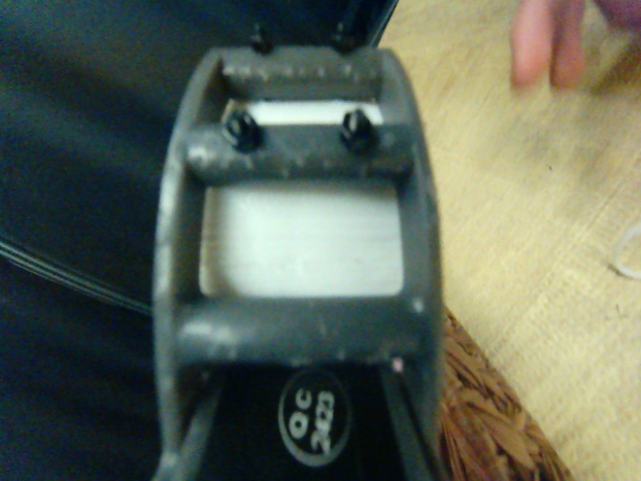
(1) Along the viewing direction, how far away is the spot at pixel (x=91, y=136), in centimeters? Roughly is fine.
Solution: Close to 48 cm.
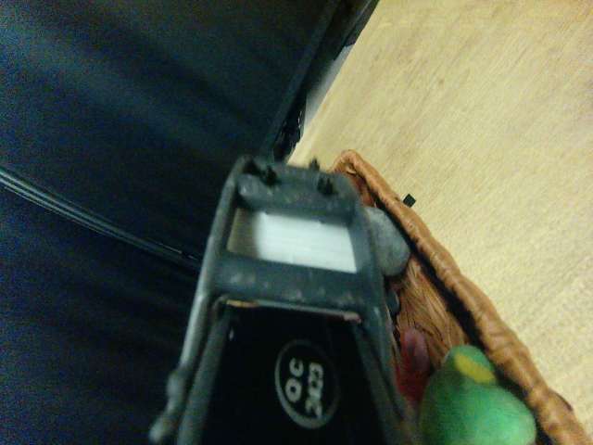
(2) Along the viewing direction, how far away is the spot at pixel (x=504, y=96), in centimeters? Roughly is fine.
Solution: Close to 20 cm.
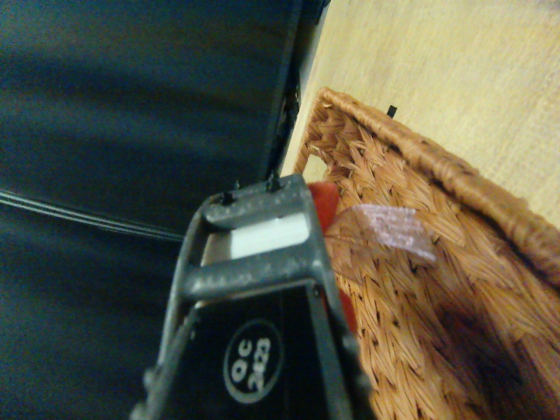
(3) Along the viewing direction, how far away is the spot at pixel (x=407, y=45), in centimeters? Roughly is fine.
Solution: Close to 23 cm.
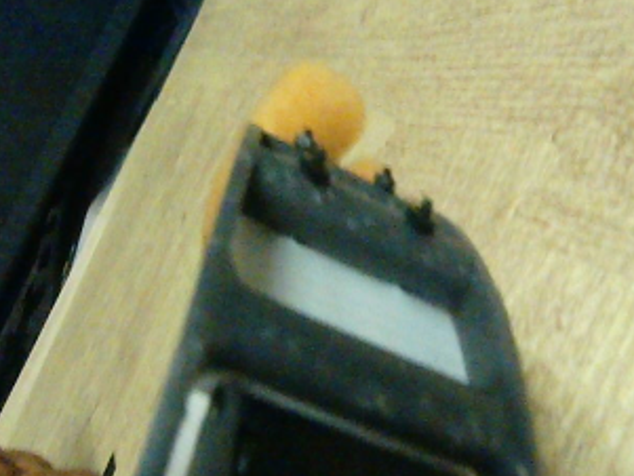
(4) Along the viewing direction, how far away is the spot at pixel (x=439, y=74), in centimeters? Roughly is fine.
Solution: Close to 19 cm.
